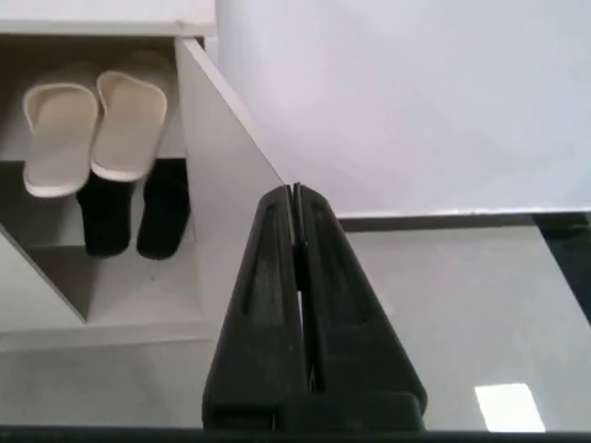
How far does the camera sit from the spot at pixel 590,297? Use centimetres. About 122.5 cm.
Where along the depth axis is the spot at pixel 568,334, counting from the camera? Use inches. About 45.4 in.
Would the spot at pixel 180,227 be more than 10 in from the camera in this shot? Yes.
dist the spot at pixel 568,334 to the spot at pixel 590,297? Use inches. About 6.1 in.
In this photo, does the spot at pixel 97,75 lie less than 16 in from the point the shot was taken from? No.
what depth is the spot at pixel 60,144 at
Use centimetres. About 50.9 cm.
